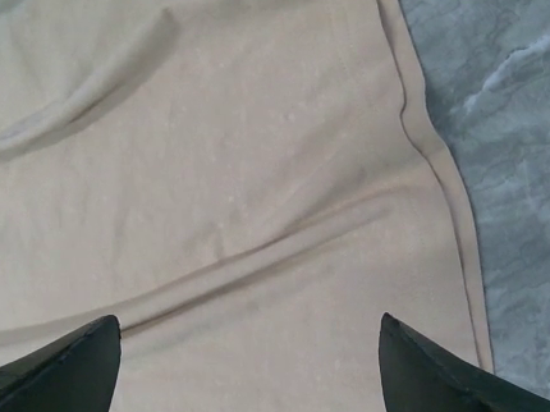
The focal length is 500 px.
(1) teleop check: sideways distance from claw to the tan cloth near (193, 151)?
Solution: left: 3.4 cm
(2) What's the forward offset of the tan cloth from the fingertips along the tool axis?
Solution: 13.8 cm
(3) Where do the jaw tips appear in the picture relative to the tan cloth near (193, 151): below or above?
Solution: below
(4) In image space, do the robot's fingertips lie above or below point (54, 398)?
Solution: above
